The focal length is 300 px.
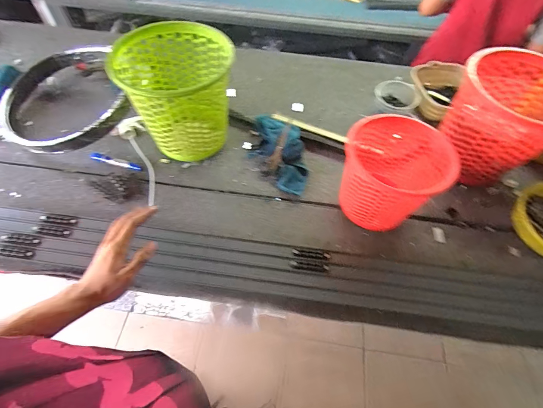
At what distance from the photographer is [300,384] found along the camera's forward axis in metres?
1.397

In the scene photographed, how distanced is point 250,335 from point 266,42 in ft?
5.129

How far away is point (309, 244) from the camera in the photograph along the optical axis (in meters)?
0.668

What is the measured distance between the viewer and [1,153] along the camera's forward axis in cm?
72.1

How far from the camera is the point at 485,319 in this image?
0.591m

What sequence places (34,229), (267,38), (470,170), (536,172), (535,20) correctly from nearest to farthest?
(34,229), (470,170), (536,172), (535,20), (267,38)

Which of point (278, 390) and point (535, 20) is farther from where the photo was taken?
point (278, 390)

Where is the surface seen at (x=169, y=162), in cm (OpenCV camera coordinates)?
(-25.7, -10.5, 75.1)

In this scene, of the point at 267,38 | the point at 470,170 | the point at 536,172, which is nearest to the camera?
the point at 470,170

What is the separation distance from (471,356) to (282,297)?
155.4cm

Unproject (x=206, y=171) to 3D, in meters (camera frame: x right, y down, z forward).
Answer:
(-0.165, -0.084, 0.754)

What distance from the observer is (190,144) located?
69.6 centimetres

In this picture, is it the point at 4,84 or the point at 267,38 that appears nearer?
the point at 4,84

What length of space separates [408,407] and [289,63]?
68.64 inches

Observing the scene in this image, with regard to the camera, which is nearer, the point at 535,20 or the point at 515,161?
the point at 515,161

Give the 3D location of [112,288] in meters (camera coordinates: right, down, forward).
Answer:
(-0.244, 0.129, 0.457)

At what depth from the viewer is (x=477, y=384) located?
155.9 cm

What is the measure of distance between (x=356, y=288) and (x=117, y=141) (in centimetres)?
67.6

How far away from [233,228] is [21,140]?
54.4cm

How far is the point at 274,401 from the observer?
1.356 metres

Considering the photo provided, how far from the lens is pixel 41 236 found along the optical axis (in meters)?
0.622

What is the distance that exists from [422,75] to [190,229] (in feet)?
2.746

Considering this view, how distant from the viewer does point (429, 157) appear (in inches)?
27.28
